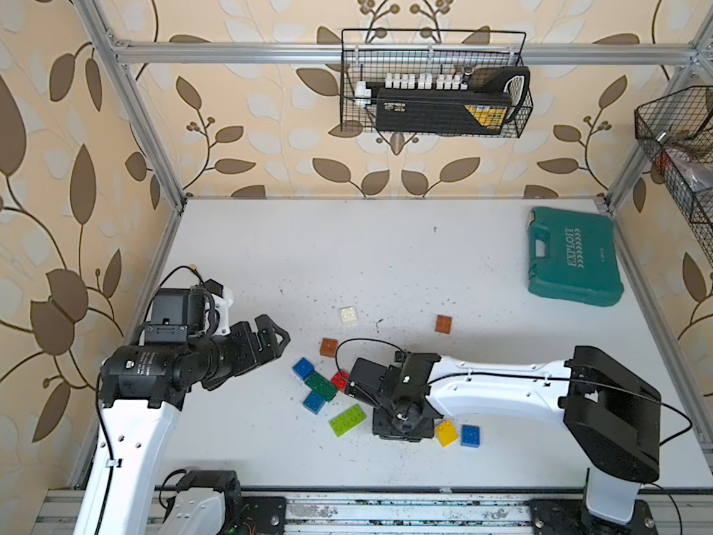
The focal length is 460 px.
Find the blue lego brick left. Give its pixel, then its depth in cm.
(313, 401), 86.7 cm
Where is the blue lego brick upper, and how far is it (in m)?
(303, 367), 0.915 m
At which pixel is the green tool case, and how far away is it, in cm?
(574, 254), 104.0 cm
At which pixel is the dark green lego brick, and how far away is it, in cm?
(322, 386), 89.7 cm
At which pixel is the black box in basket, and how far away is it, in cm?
(491, 98), 84.1 cm
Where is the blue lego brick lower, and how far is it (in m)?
(471, 436), 0.832 m
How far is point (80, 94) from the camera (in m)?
0.89
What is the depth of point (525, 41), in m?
0.89
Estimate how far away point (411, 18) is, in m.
0.89
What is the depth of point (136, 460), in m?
0.43
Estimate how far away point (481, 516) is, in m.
0.76
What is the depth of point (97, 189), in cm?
92.6
